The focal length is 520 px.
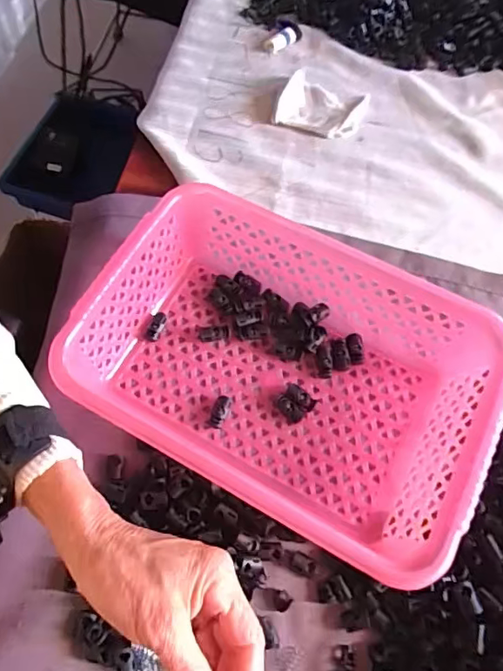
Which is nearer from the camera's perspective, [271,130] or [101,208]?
[101,208]

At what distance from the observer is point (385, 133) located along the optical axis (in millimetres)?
605

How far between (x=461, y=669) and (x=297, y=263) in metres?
0.316

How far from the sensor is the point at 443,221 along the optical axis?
55.5cm

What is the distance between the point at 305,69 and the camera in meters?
0.626

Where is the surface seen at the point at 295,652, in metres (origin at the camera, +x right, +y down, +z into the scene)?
(0.029, 0.225, 0.378)

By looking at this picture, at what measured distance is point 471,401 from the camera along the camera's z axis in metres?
0.415

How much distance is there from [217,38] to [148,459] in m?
0.534

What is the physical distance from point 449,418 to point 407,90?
16.11 inches

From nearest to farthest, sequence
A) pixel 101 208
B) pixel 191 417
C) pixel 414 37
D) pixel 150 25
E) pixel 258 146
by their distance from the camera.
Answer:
pixel 191 417, pixel 101 208, pixel 258 146, pixel 414 37, pixel 150 25

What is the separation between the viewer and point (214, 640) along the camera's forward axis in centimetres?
29.8

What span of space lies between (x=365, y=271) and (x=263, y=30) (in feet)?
1.330

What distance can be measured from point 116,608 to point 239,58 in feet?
2.015

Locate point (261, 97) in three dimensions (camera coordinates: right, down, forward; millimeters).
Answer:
(8, -277, 609)

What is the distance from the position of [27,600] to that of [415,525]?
11.27 inches

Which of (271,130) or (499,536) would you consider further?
(271,130)

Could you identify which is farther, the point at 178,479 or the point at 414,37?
the point at 414,37

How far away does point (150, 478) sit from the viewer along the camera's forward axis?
397mm

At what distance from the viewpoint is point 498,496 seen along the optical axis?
426 millimetres

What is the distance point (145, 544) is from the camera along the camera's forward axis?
280mm

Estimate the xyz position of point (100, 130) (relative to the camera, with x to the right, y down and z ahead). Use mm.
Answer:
(-279, -374, 923)

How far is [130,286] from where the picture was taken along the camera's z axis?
0.429 m

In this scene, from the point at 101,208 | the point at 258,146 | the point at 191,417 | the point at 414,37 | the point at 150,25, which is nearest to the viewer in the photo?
the point at 191,417
